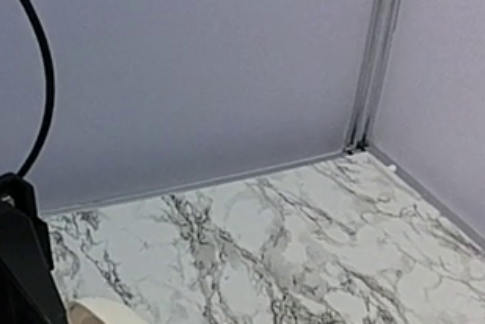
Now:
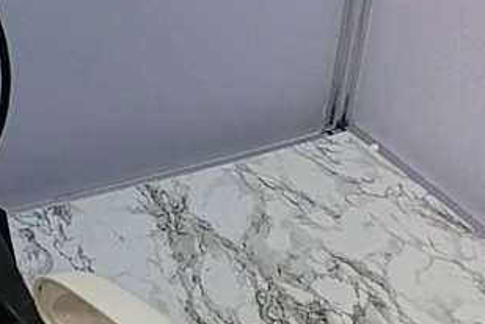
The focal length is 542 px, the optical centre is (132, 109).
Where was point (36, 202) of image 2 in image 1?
[65, 206]
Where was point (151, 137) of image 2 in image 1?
[178, 150]
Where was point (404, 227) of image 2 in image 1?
[416, 246]
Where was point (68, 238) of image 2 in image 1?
[95, 242]
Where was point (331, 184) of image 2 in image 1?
[349, 202]
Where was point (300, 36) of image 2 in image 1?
[325, 58]
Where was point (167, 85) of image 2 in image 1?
[195, 101]
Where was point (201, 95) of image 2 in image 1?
[227, 111]
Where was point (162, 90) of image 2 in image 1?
[190, 105]
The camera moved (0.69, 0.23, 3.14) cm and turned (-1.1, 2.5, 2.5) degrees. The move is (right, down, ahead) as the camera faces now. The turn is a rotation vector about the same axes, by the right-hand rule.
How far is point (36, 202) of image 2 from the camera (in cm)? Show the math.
In image 1: (65, 206)
Lens distortion: small
Corrected for the turn = (65, 206) rotated by (1.1, -2.5, -2.5) degrees = (45, 199)
Disparity in x = 45 - 36 = 9 px, too small to triangulate
Depth by eye ≈ 73.3 cm
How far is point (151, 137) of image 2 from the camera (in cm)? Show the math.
In image 1: (178, 150)
Lens distortion: small
Corrected for the turn = (178, 150) rotated by (1.1, -2.5, -2.5) degrees = (156, 138)
Disparity in x = 156 - 151 = 5 px, too small to triangulate
Depth by eye ≈ 76.3 cm
